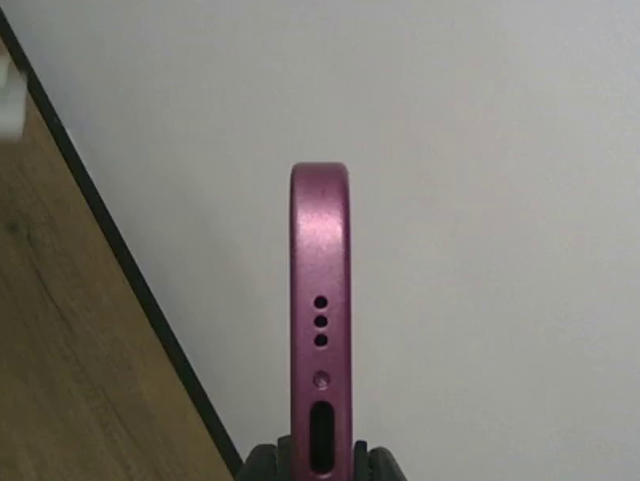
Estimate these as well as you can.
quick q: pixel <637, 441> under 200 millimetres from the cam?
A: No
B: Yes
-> A
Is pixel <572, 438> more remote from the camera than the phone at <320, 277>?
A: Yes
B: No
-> A
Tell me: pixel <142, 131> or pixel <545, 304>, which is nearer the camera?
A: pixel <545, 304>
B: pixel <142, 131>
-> A
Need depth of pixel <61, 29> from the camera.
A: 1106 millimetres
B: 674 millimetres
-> B
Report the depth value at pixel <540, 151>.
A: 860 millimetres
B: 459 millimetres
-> B
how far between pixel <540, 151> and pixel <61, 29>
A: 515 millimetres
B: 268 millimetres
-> A
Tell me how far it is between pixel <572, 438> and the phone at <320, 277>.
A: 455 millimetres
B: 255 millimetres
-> A
